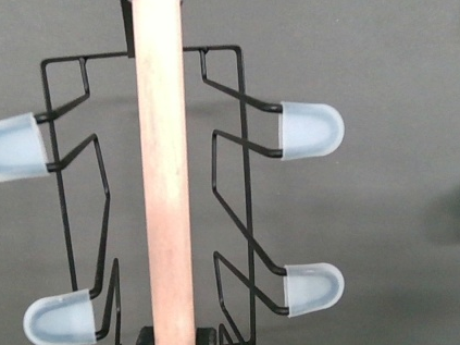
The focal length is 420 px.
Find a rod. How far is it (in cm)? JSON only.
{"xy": [157, 10], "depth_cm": 11.1}
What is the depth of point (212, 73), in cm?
39.1
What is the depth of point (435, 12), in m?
0.39
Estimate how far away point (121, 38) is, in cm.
38.0
